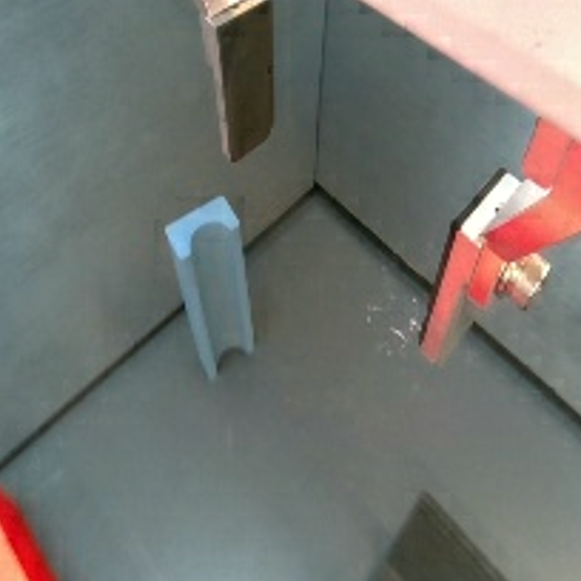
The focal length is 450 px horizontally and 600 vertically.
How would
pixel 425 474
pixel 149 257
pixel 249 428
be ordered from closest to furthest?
pixel 425 474 < pixel 249 428 < pixel 149 257

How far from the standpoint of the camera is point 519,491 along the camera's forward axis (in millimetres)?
279

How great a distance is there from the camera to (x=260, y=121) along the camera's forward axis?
0.147 metres

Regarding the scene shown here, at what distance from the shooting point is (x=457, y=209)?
0.343m

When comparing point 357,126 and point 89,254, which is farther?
point 357,126

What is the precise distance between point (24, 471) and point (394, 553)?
24.5cm

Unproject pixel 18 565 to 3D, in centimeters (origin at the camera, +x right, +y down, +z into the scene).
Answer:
(-13.7, 10.4, 22.3)

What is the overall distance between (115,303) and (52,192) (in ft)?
0.228

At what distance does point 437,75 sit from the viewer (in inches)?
14.08

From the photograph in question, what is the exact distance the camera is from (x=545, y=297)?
306 mm

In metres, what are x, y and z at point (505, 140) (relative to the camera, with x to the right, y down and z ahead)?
(0.159, -0.083, 0.327)

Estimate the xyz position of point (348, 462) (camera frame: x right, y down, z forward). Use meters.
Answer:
(0.039, 0.086, 0.293)

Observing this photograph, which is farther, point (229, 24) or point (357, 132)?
point (357, 132)

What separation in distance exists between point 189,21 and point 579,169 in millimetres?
332

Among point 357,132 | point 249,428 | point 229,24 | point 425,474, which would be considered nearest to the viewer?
point 229,24

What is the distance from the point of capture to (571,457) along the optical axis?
0.288 meters

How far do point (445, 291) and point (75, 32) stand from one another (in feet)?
0.997

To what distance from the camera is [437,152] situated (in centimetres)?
35.4

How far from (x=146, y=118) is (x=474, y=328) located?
0.907 feet

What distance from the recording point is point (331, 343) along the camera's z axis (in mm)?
340

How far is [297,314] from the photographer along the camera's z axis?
0.354 metres

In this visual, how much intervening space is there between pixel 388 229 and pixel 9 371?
289mm

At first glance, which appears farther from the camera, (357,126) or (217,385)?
(357,126)
